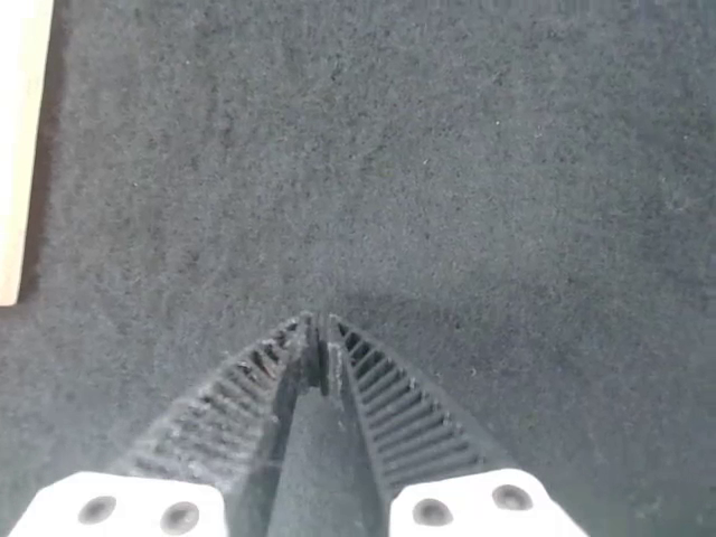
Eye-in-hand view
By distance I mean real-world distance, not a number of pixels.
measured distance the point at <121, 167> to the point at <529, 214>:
11.1 centimeters
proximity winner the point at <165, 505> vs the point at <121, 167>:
The point at <165, 505>
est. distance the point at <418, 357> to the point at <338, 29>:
9.3 centimeters
